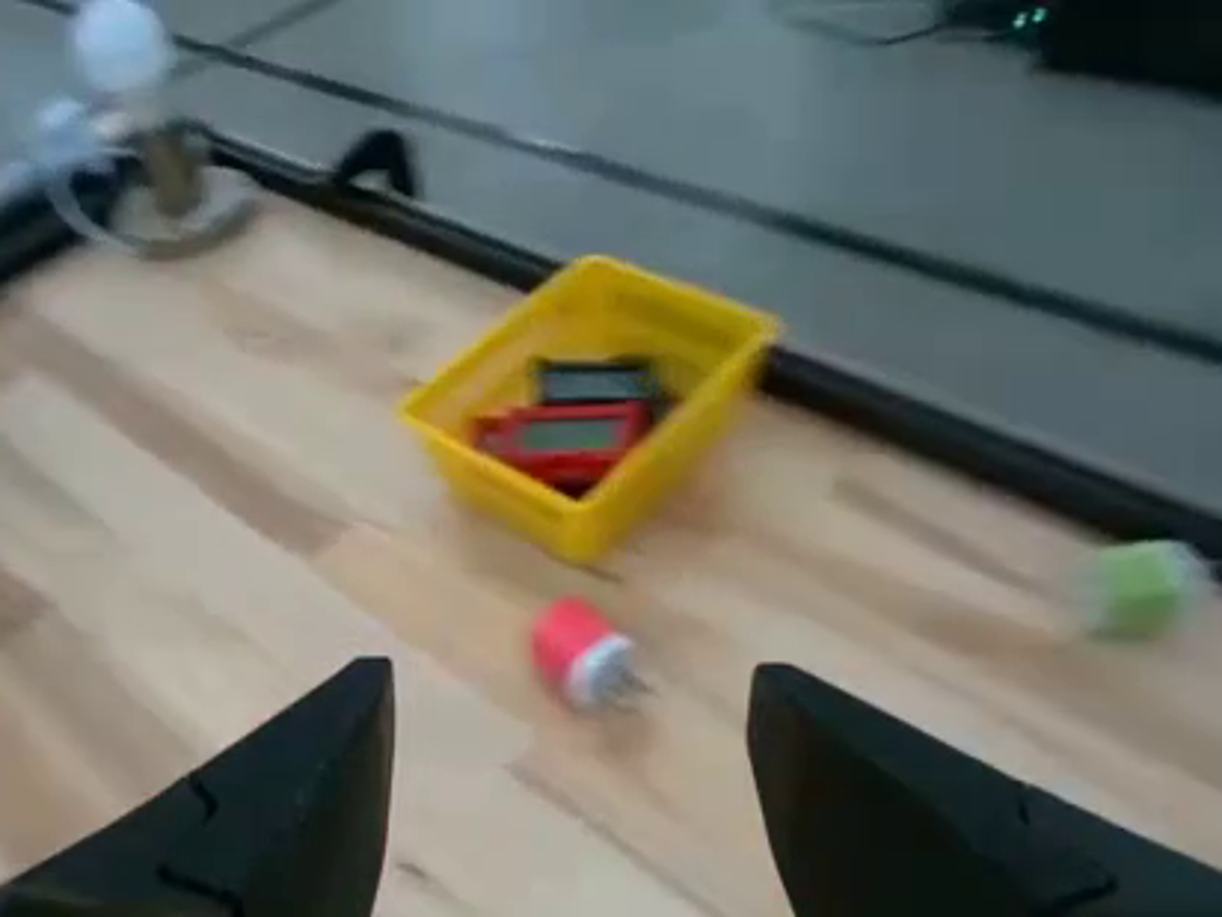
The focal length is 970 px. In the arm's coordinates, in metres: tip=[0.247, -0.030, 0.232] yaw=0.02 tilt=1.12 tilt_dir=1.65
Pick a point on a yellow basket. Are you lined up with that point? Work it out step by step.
Yellow basket: at (606, 310)
Spot straight below the gripper: below the image
Offset right in the image ≈ 0.029 m
Offset up in the image ≈ 0.391 m
Image right, in the arm's axes = (cos(yaw), sin(yaw)) = (cos(0.02), sin(0.02)) = (1.000, 0.020)
Image up, in the arm's axes = (-sin(yaw), cos(yaw)) = (-0.020, 1.000)
Move = offset right × image right + offset up × image up = 0.029 × (1.000, 0.020) + 0.391 × (-0.020, 1.000) = (0.021, 0.392) m
Goal = tip + move = (0.247, -0.030) + (0.021, 0.392) = (0.268, 0.362) m
Distance to move = √(0.021² + 0.392²) = 0.393 m
Lined up (within 0.02 m)? 0.393 ≥ 0.02, so no
